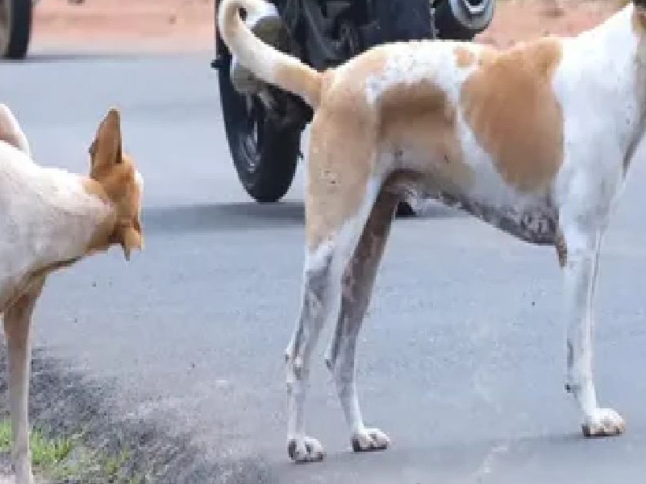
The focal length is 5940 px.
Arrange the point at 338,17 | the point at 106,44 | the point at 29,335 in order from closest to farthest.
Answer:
the point at 29,335, the point at 338,17, the point at 106,44

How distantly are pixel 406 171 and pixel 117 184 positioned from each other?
142cm

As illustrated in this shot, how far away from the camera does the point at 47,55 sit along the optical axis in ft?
131

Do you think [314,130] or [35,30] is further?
[35,30]

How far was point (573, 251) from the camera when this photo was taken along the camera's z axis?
1459 cm

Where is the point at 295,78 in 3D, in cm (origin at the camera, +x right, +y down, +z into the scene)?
(-7, -41, 1493)

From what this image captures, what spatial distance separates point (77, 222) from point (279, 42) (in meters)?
7.79

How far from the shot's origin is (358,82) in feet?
48.2

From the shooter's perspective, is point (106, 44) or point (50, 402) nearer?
point (50, 402)

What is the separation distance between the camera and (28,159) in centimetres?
1419

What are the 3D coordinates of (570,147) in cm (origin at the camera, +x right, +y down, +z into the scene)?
(61, -23, 1471)

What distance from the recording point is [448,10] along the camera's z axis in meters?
21.8

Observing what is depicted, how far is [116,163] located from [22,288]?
1.28ft

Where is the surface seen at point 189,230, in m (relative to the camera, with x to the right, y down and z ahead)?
(-0.51, -0.04, 22.89)

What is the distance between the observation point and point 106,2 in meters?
51.4

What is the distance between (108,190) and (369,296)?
5.14 feet

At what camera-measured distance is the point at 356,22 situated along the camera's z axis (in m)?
21.7

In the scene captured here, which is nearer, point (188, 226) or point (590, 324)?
point (590, 324)

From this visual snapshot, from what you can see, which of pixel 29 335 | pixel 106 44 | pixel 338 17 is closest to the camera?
pixel 29 335

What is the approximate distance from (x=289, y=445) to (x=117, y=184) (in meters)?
1.03

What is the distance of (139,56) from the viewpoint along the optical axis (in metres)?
39.5

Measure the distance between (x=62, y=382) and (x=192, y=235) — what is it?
5.46m

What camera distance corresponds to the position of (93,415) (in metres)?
16.3
